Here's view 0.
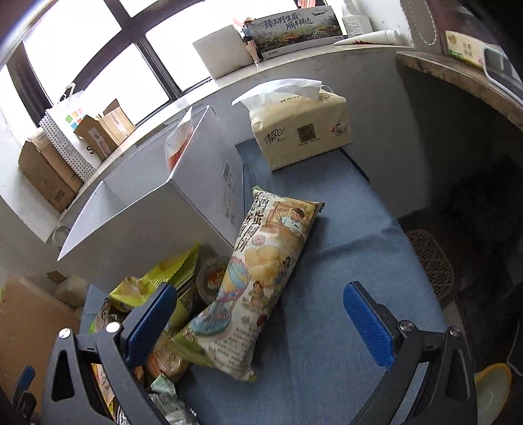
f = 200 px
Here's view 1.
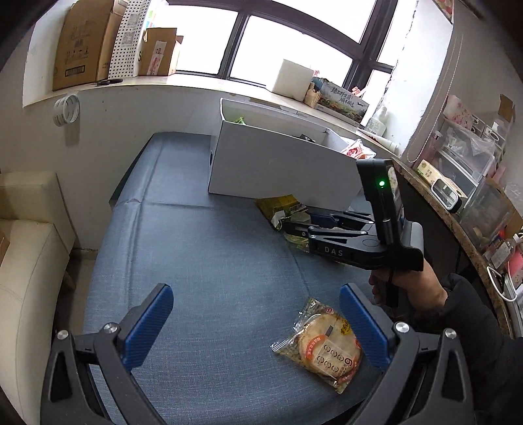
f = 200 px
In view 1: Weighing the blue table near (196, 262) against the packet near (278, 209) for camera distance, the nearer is the blue table.
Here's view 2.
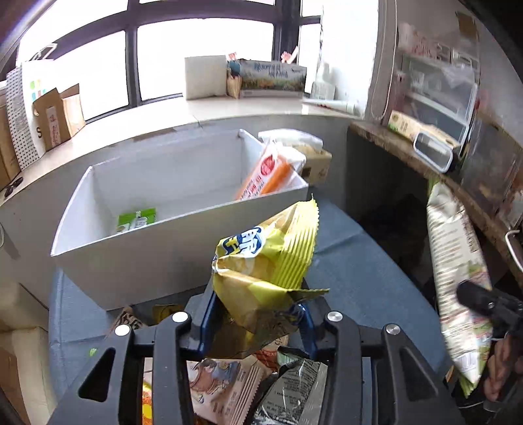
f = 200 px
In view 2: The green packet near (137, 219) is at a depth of 30.4 centimetres.
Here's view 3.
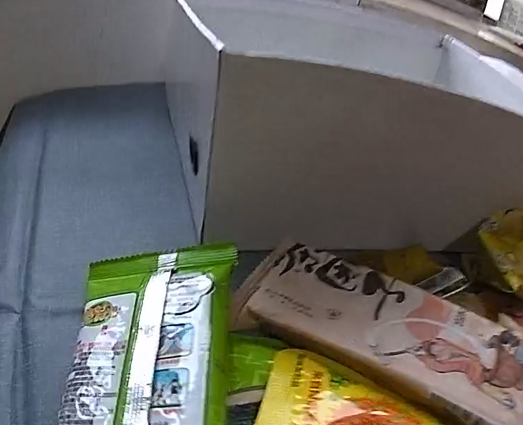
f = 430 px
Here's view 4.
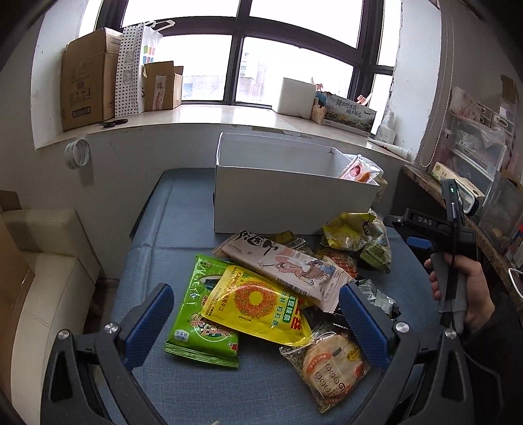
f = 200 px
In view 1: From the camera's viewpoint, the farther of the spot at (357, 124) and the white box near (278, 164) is the spot at (357, 124).
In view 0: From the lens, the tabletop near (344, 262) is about 16.6 centimetres away.
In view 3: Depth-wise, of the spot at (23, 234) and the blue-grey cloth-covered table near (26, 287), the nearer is the blue-grey cloth-covered table near (26, 287).
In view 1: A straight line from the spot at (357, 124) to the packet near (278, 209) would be 90.9 centimetres long.
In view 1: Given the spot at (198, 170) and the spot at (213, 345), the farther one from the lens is the spot at (198, 170).
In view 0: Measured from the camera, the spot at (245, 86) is 30.7 centimetres away.
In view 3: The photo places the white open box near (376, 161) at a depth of 23.4 centimetres.
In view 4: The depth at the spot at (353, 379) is 15.3 centimetres.
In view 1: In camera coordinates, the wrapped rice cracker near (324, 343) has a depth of 16.6 centimetres.
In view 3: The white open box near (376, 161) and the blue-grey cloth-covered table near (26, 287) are 20.4 centimetres apart.
